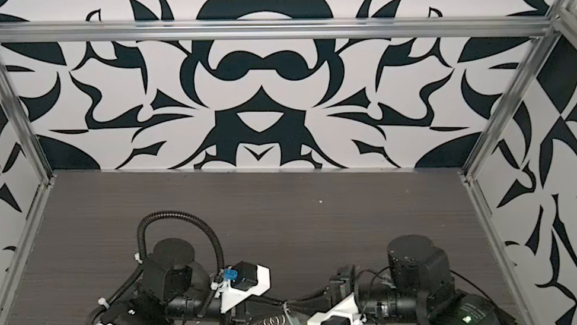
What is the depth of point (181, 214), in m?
0.54
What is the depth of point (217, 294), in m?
0.63
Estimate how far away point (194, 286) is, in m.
0.66
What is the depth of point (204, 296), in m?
0.61
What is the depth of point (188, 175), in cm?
122.4
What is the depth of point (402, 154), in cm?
123.9
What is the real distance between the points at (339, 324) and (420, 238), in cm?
15.1
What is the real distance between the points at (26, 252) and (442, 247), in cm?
95.7
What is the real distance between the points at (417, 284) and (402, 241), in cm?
5.6
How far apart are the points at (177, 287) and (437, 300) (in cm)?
33.6
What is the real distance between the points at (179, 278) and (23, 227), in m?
0.75
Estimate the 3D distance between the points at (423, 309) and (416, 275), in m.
0.06
